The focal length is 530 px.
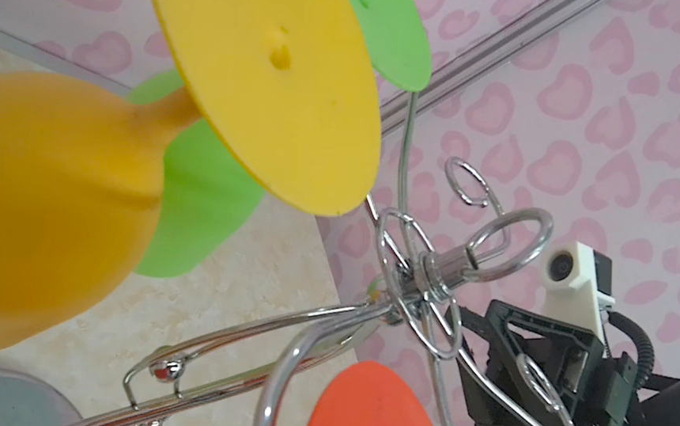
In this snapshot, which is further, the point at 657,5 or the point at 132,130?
the point at 657,5

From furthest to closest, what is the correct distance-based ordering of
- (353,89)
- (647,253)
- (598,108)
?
(598,108) → (647,253) → (353,89)

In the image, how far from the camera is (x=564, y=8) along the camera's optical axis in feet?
2.55

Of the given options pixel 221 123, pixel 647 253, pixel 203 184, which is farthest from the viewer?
pixel 647 253

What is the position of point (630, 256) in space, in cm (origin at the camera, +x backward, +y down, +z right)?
(-71.3, 5.8, 39.0)

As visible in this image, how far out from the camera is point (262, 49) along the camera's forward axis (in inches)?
4.82

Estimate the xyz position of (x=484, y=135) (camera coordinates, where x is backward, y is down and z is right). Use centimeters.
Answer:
(-83.3, -10.3, 21.8)

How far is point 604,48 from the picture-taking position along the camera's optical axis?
76.9cm

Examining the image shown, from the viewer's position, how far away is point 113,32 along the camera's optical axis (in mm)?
578

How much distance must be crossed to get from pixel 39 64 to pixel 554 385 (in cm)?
52.2

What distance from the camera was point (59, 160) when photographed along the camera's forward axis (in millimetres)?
150

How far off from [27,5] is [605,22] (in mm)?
699

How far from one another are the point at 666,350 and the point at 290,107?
2.388ft

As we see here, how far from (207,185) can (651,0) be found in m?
0.73

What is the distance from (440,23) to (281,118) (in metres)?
0.68

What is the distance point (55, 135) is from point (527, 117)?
751 millimetres

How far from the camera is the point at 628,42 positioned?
0.76 meters

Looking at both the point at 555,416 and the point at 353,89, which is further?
the point at 555,416

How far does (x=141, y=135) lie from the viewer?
0.15 metres

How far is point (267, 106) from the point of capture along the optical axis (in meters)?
0.12

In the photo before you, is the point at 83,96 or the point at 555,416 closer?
the point at 83,96

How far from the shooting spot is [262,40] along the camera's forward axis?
123 mm

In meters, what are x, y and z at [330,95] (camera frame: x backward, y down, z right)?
(-0.139, -0.026, -0.002)
